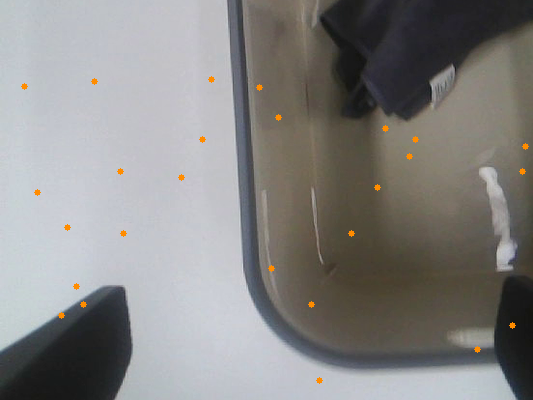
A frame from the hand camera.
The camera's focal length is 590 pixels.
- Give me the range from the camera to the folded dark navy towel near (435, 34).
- 38.1 cm.
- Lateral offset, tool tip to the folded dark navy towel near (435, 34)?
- 8.6 cm to the right.
